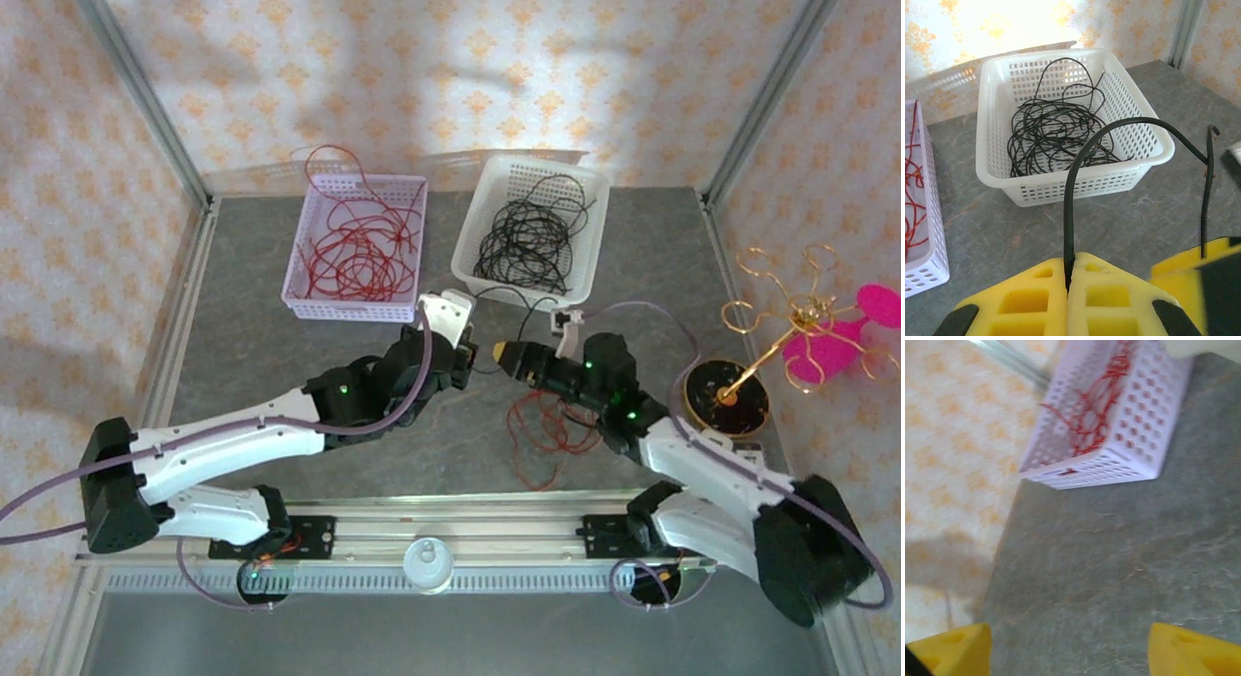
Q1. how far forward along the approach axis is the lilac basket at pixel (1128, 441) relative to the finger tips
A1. 9.5 inches

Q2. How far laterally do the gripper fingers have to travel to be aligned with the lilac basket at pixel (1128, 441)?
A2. Right: 2.3 inches

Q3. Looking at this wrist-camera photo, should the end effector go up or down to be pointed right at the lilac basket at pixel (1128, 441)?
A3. Up

